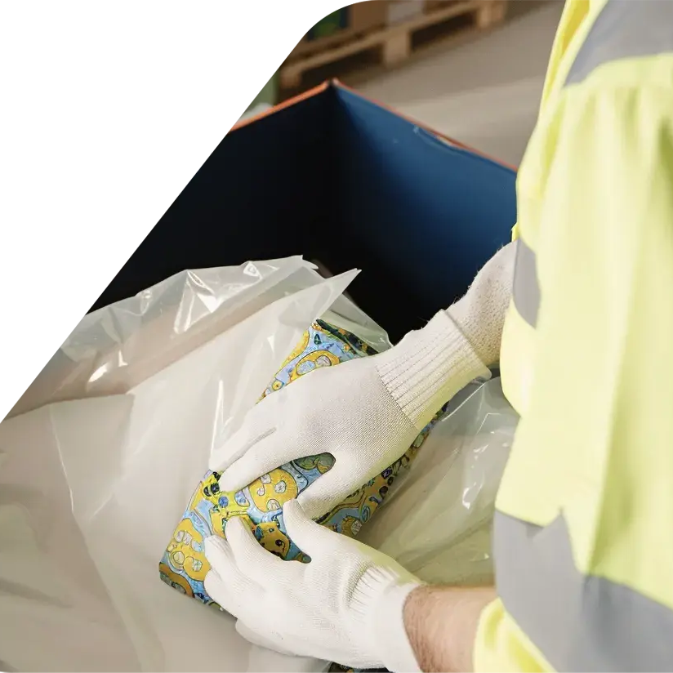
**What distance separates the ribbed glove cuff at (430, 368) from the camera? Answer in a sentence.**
The distance between the lens and the ribbed glove cuff at (430, 368) is 76.1 centimetres.

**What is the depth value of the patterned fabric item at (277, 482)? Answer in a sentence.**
In this image, the depth of the patterned fabric item at (277, 482) is roughly 75.8 centimetres.

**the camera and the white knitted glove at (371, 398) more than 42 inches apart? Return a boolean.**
False

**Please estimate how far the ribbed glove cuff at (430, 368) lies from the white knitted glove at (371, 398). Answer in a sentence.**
The 3D distance between the ribbed glove cuff at (430, 368) and the white knitted glove at (371, 398) comes to 4.6 centimetres.

